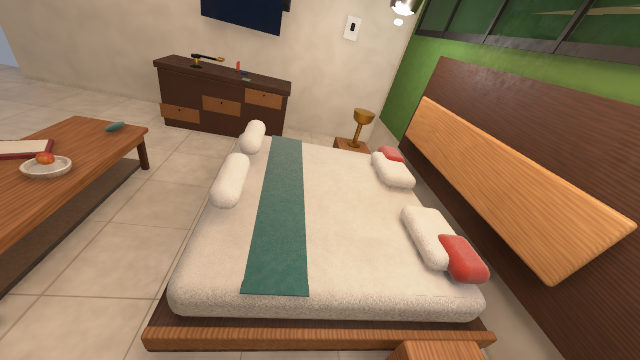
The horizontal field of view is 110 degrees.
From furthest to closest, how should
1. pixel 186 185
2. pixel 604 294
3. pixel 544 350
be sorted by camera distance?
1. pixel 186 185
2. pixel 544 350
3. pixel 604 294

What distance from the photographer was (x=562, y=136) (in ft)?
4.49

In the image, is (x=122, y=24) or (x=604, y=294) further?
(x=122, y=24)

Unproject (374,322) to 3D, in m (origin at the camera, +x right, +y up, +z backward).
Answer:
(0.347, -0.908, -1.459)

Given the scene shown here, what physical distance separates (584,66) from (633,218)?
893 millimetres

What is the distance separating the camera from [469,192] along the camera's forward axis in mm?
1837

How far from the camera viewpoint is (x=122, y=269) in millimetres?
1579

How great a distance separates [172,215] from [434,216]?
225.5 centimetres

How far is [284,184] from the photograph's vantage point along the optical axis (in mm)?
1971

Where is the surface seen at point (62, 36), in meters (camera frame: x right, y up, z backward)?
(-3.591, 2.001, -3.193)

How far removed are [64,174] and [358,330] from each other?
217.2 centimetres

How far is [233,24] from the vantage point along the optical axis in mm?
3279

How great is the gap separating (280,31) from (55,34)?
10.157 ft

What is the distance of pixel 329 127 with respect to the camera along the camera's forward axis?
4298mm

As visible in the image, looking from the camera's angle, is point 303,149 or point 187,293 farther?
point 303,149

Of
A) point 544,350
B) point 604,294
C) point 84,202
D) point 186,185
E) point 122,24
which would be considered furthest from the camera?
point 122,24

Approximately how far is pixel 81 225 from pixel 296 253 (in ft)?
5.69

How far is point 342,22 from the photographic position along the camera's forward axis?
337.5 centimetres

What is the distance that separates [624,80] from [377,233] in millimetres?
1556

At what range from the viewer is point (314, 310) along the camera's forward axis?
1271 mm

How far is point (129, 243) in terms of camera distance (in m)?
1.74

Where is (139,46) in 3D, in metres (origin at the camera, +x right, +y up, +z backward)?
(-2.628, 1.944, -3.334)

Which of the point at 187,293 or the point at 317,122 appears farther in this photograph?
the point at 317,122
